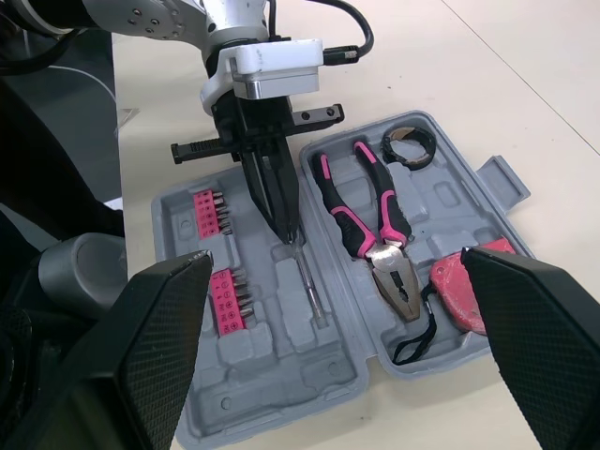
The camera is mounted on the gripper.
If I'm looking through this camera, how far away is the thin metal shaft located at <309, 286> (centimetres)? 25.3 cm
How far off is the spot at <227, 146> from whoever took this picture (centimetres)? 24.8 cm
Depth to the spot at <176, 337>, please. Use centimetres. 7.5 cm
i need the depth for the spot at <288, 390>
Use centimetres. 22.7 cm
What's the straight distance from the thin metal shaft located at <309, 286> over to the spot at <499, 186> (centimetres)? 15.3 cm
